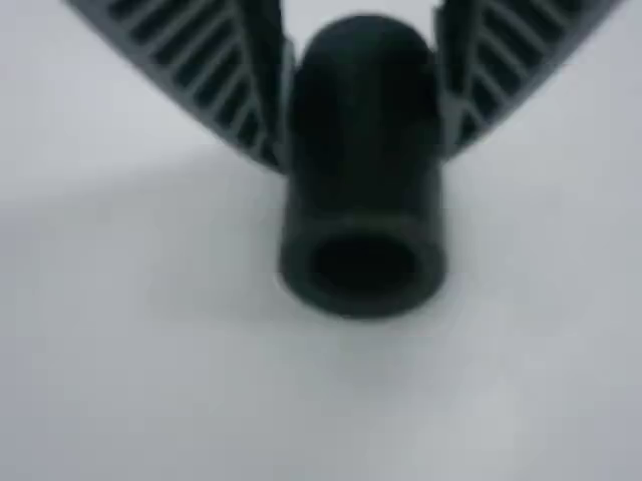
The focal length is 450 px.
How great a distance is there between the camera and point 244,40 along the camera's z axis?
7.3cm

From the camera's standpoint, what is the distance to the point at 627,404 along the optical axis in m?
0.18

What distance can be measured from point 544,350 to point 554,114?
8.8 centimetres

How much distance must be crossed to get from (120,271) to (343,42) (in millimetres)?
93

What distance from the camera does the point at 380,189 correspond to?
8.2 centimetres

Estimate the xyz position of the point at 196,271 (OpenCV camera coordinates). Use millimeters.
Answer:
(-36, 11, 137)

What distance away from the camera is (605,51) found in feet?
0.33

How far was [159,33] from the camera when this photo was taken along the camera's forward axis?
0.214ft

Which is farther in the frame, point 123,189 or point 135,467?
point 135,467

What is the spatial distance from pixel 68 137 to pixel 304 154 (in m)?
0.06

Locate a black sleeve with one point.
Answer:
(361, 221)

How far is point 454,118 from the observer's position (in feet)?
0.29

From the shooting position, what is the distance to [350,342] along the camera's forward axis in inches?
6.16

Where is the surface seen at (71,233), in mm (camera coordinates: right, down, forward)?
(-69, 0, 129)

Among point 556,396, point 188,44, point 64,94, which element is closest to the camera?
point 188,44

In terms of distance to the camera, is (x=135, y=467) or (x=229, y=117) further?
(x=135, y=467)

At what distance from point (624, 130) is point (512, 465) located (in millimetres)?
156

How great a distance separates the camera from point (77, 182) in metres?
0.12
